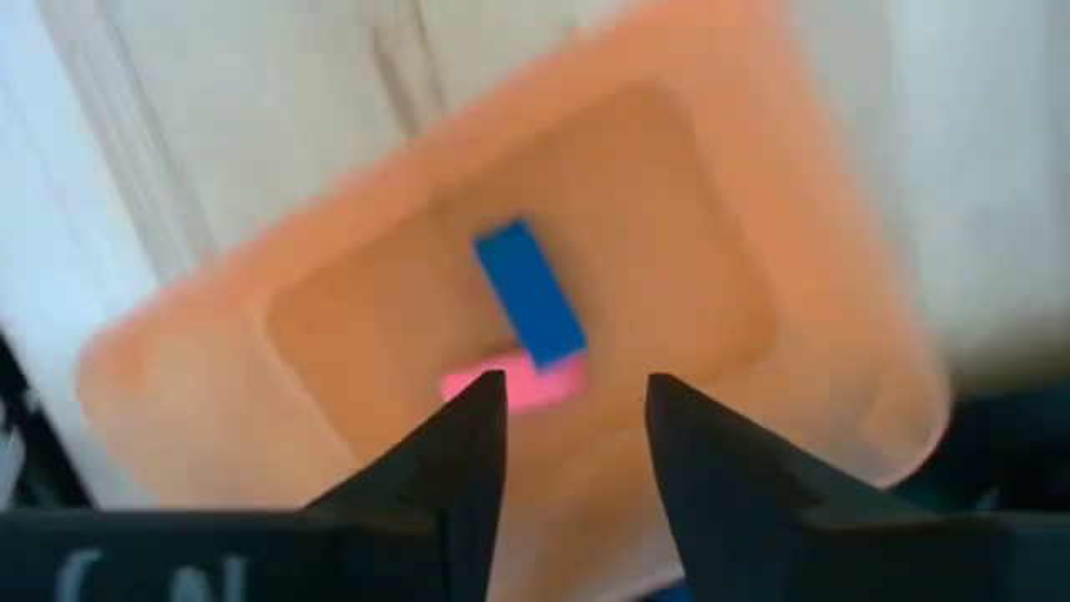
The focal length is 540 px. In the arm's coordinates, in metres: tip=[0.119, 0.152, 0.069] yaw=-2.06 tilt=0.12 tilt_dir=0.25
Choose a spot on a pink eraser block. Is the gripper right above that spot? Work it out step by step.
Pink eraser block: pixel (537, 387)
Spot straight below the gripper: (585, 291)
Error right in the picture ≈ -0.017 m
Error up in the picture ≈ -0.036 m
Picture right, in the arm's axes = (cos(yaw), sin(yaw)) = (cos(-2.06), sin(-2.06)) = (-0.470, -0.883)
Picture up, in the arm's axes = (-sin(yaw), cos(yaw)) = (0.883, -0.470)
Move = error right × picture right + error up × picture up = -0.017 × (-0.470, -0.883) + (-0.036) × (0.883, -0.470) = (-0.024, 0.032) m
New position = tip + move = (0.119, 0.152) + (-0.024, 0.032) = (0.095, 0.184) m
Distance to move = √((-0.024)² + 0.032²) = 0.040 m
Lined up (within 0.02 m)? 0.040 ≥ 0.02, so no
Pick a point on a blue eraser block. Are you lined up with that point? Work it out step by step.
Blue eraser block: pixel (532, 300)
Spot straight below the gripper: (585, 291)
Error right in the picture ≈ -0.017 m
Error up in the picture ≈ -0.001 m
Picture right, in the arm's axes = (cos(yaw), sin(yaw)) = (cos(-2.06), sin(-2.06)) = (-0.470, -0.883)
Picture up, in the arm's axes = (-sin(yaw), cos(yaw)) = (0.883, -0.470)
Move = error right × picture right + error up × picture up = -0.017 × (-0.470, -0.883) + (-0.001) × (0.883, -0.470) = (0.007, 0.015) m
New position = tip + move = (0.119, 0.152) + (0.007, 0.015) = (0.126, 0.167) m
Distance to move = √(0.007² + 0.015²) = 0.017 m
Lined up (within 0.02 m)? 0.017 < 0.02, so yes
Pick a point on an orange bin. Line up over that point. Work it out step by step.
Orange bin: pixel (647, 144)
Spot straight below the gripper: (585, 291)
Error right in the picture ≈ 0.018 m
Error up in the picture ≈ 0.049 m
Picture right, in the arm's axes = (cos(yaw), sin(yaw)) = (cos(-2.06), sin(-2.06)) = (-0.470, -0.883)
Picture up, in the arm's axes = (-sin(yaw), cos(yaw)) = (0.883, -0.470)
Move = error right × picture right + error up × picture up = 0.018 × (-0.470, -0.883) + 0.049 × (0.883, -0.470) = (0.035, -0.039) m
New position = tip + move = (0.119, 0.152) + (0.035, -0.039) = (0.154, 0.113) m
Distance to move = √(0.035² + (-0.039)²) = 0.052 m
Lined up to begin with (within 0.02 m)? 0.052 ≥ 0.02, so no
